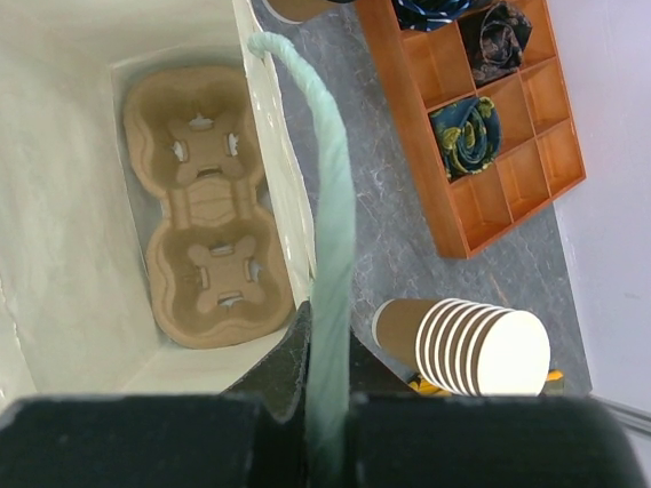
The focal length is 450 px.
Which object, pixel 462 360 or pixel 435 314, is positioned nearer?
pixel 462 360

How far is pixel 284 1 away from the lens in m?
0.404

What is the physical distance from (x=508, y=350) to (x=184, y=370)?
10.12 inches

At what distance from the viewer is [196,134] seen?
0.352 m

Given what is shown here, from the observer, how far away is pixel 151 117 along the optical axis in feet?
1.104

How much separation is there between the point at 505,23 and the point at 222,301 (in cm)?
43.8

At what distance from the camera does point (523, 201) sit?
1.992 ft

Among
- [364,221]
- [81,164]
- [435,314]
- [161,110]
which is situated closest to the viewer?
[81,164]

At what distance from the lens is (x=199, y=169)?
1.145 ft

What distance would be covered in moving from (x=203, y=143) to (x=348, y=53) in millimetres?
217

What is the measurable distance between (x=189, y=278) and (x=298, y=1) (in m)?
0.257

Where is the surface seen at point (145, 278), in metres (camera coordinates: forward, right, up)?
(0.342, -0.137, -0.026)

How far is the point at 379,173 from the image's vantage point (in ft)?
1.665

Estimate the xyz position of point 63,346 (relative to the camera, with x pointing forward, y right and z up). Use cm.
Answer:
(24.6, -14.5, -5.7)

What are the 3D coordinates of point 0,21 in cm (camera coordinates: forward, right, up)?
(22.4, -16.3, 11.2)

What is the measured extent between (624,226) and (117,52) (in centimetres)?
64.8

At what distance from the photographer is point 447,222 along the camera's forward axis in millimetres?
516

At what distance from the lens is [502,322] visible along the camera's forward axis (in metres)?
0.368

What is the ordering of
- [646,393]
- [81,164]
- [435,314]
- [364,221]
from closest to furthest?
[81,164], [435,314], [364,221], [646,393]

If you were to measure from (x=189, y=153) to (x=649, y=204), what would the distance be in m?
0.578

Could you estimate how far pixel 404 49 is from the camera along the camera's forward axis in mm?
459

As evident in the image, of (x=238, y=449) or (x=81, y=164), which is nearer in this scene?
(x=238, y=449)

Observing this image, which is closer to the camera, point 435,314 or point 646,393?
point 435,314
